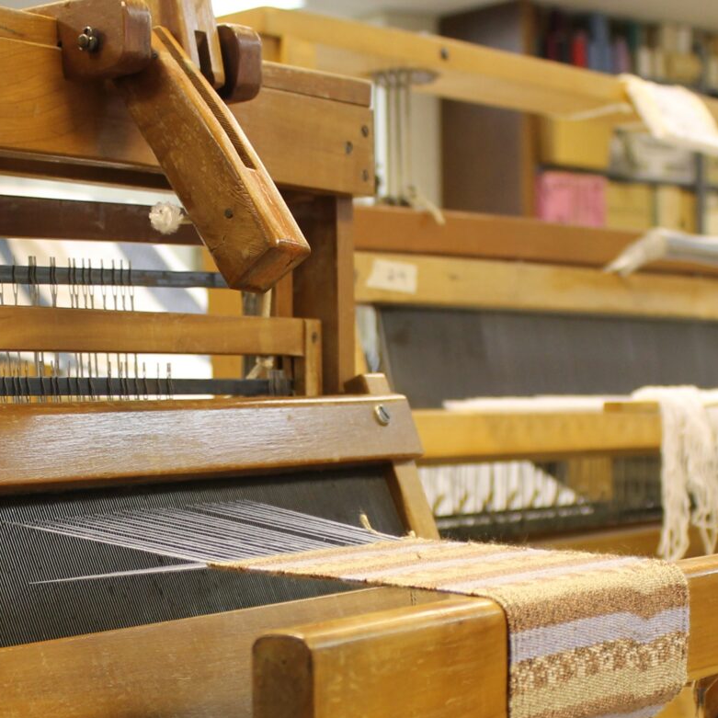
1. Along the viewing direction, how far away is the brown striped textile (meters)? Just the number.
1.41
